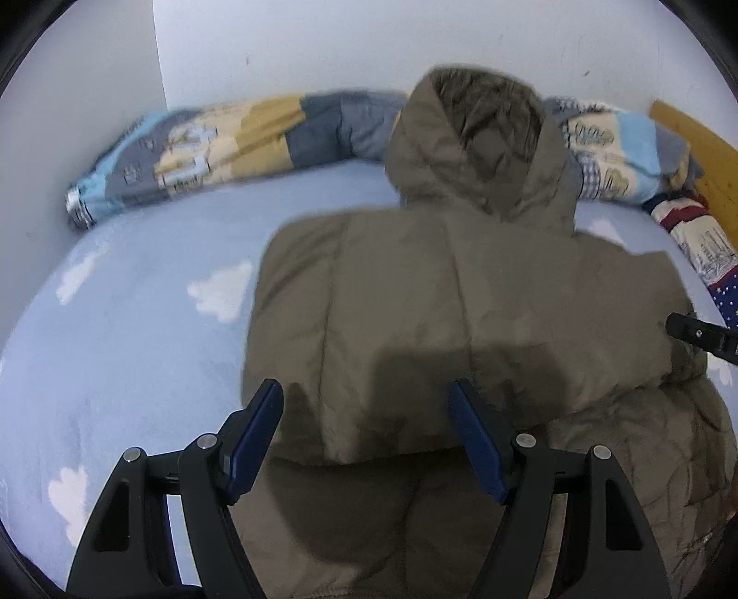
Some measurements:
How far is it from the light blue bed sheet located at <138, 322> over to the rolled patchwork quilt located at <221, 147> (millimetres)?
340
For this image, determine the depth of the light blue bed sheet located at <138, 322>. [millimetres]
239
From the viewpoint of this shot, is the rolled patchwork quilt located at <221, 147> under 900 mm away? Answer yes or no.
yes
Has the spot at <306, 286> got more than 90 mm of space between it and the camera? Answer yes or no.
yes
Estimate depth: the spot at <362, 187>. [millimetres]
408
Would you say the spot at <152, 381> lies more than 300 mm from where the camera is? Answer yes or no.
no
What is the distance between the camera and the spot at <544, 289> (millimetres)?
158
